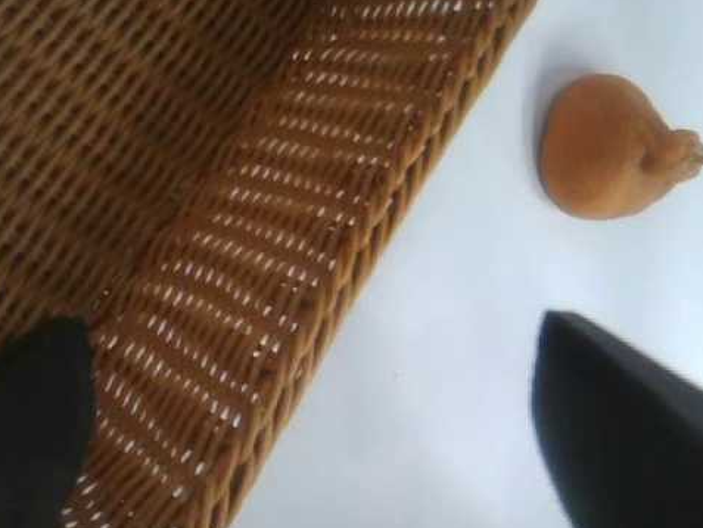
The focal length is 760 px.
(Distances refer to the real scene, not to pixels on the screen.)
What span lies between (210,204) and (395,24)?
9.2 centimetres

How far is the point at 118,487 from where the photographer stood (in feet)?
0.72

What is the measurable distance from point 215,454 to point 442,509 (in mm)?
223

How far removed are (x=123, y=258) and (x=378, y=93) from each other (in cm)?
10.4

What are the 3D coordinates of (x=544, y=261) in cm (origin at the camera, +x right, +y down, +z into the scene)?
(10.2, -0.2, 41.2)

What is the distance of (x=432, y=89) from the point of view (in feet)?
0.78

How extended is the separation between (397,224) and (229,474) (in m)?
0.09

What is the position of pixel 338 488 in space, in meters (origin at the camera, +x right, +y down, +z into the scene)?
(-0.006, 0.101, 0.354)

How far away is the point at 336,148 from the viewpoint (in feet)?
0.82

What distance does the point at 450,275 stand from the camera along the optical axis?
369 mm

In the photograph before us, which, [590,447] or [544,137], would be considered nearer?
[590,447]

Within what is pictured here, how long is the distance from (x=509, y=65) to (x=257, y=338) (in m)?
0.21

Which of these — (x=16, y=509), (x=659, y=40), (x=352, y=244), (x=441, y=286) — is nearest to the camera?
(x=16, y=509)

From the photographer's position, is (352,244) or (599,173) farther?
(599,173)

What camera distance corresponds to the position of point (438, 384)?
380mm

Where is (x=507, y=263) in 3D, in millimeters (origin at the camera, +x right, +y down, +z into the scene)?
(79, -1, 393)

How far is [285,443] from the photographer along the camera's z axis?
32.9cm

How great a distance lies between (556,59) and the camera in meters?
0.39

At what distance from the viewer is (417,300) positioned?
360mm

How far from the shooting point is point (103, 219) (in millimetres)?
254

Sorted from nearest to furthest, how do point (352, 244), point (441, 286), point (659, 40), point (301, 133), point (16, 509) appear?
point (16, 509)
point (352, 244)
point (301, 133)
point (441, 286)
point (659, 40)

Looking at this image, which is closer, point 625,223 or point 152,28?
point 152,28

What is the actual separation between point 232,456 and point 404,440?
7.05 inches
